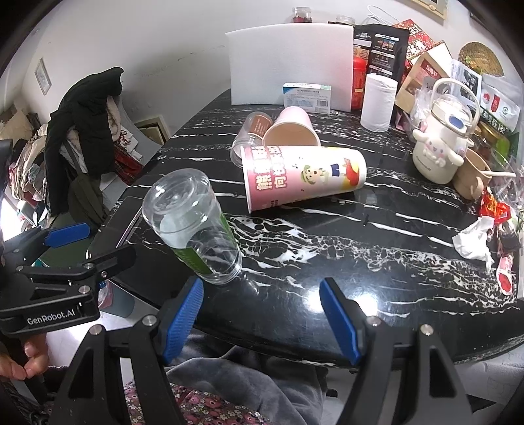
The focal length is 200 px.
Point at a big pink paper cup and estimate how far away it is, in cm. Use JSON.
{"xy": [301, 176], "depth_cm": 22.7}
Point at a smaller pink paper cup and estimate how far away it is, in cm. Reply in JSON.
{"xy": [293, 129], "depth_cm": 26.7}
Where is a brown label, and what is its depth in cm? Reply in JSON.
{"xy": [260, 125], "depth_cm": 32.4}
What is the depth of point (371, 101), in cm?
33.0
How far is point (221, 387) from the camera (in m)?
0.27
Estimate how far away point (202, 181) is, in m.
0.14
